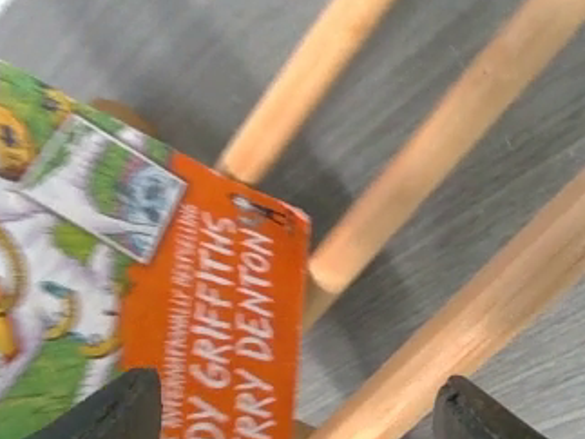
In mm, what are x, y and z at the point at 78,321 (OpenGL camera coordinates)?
(-51, -25, -187)

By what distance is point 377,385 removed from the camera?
0.175 meters

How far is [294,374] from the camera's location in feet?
0.699

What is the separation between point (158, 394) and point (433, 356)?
0.196 feet

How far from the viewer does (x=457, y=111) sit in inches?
8.26

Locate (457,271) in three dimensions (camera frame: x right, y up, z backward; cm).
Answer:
(5.5, -1.7, -25.9)

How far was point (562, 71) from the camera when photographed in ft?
0.768

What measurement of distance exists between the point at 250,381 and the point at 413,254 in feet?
0.291

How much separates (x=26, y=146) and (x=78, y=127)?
0.019 metres

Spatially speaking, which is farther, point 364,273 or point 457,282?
point 364,273

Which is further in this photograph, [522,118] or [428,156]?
[522,118]

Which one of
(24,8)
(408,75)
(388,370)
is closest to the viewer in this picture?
(388,370)

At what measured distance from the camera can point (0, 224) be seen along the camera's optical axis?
7.50 inches

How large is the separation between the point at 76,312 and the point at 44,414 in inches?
1.11

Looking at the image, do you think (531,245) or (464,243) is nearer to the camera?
(531,245)

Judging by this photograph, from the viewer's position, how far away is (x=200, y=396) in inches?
7.54

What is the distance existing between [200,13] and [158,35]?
0.077 ft

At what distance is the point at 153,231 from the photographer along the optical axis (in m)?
0.217

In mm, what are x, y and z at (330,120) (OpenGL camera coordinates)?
(14, 34, -281)

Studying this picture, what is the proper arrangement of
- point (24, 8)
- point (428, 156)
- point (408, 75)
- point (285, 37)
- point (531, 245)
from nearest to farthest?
point (531, 245) → point (428, 156) → point (408, 75) → point (285, 37) → point (24, 8)

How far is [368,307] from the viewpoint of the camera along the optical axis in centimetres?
28.0

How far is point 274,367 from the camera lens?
211 mm

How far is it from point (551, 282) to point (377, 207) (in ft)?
0.259
